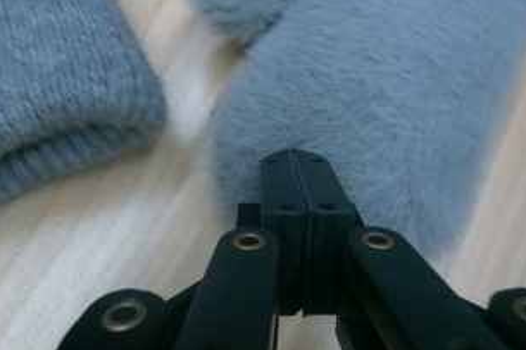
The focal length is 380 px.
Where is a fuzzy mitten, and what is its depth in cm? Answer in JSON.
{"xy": [371, 85], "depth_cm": 11.3}
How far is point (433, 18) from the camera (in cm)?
12.4
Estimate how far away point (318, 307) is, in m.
0.08
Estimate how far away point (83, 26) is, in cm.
10.1
